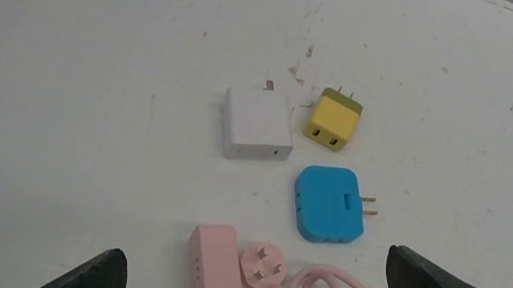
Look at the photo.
If a hand at the photo's centre retreats from the yellow plug, does it go right or left?
=> Left.
Pick the item nearer the photo's right edge: the white adapter or the yellow plug?
=> The yellow plug.
